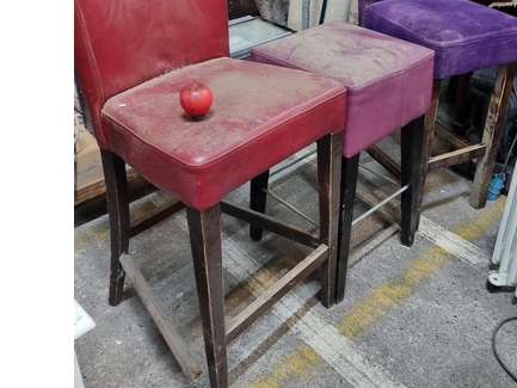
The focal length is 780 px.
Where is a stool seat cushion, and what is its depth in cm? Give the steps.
Position in the image: (226, 129)
Edge pixels: (111, 146), (343, 103)
Size in pixels = √((343 − 111)² + (146 − 103)²) = 236 px
Physical size ≈ 52.8 cm
Distance from the camera = focal length × physical size / size in pixels = 780 × 52.8 / 236 = 174.5 cm
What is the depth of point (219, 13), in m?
2.009
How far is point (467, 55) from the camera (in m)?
2.198
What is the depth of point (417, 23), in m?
2.247
